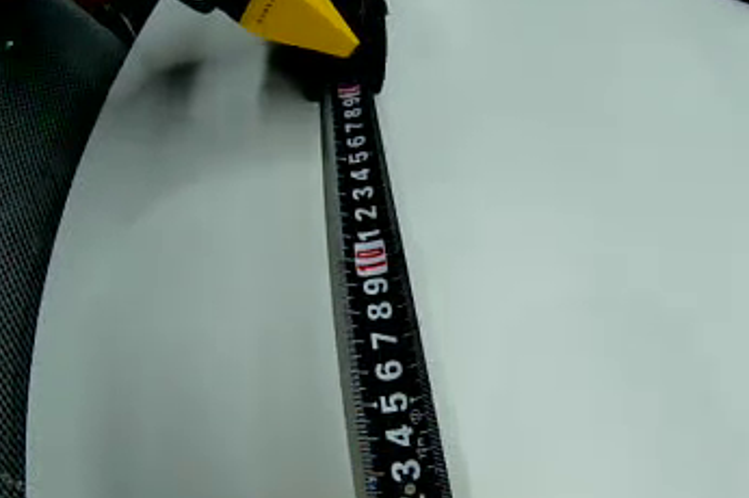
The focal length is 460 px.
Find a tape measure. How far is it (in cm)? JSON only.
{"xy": [388, 401], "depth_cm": 12.2}
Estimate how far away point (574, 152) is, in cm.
18.2
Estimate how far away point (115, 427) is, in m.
0.134
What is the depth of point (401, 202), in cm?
17.1
